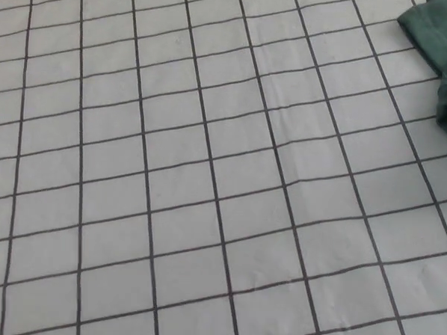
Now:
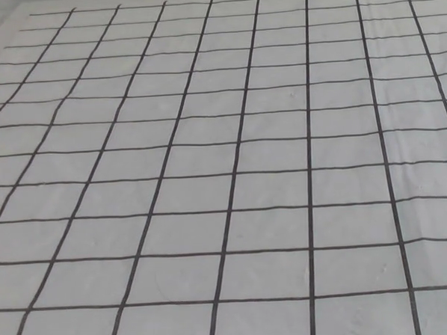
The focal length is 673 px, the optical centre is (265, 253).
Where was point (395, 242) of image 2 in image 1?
[279, 186]
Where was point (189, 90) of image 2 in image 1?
[84, 43]
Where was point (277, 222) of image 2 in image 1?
[186, 178]
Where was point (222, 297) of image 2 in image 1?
[155, 253]
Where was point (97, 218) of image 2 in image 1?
[36, 192]
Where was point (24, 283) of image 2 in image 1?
out of view
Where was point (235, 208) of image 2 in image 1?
[150, 168]
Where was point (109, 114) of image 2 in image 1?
[17, 79]
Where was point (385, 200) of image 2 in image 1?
[268, 147]
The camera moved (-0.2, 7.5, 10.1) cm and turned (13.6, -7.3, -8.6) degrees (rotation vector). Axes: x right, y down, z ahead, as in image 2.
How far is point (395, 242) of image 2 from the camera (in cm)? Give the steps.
Same point in image 1: (279, 186)
Lens distortion: small
Corrected for the turn = (279, 186) rotated by (-13.6, 7.3, 8.6) degrees = (364, 356)
Parallax in y = 356 - 242 = 114 px
Pixels from centre = 356 - 253 = 103 px
Depth = (focal length * move down - pixels from centre * move ahead) / parallax = (673 * 7.5 - 103 * 10.1) / 114 = (5047.5 - 1040.3) / 114 = 4007.2 / 114 = 35.2 cm
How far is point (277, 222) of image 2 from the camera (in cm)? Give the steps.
Same point in image 1: (186, 178)
Lens distortion: small
Corrected for the turn = (186, 178) rotated by (-13.6, 7.3, 8.6) degrees = (272, 334)
Parallax in y = 334 - 222 = 112 px
Pixels from centre = 334 - 253 = 81 px
Depth = (focal length * move down - pixels from centre * move ahead) / parallax = (673 * 7.5 - 81 * 10.1) / 112 = (5047.5 - 818.1) / 112 = 4229.4 / 112 = 37.8 cm
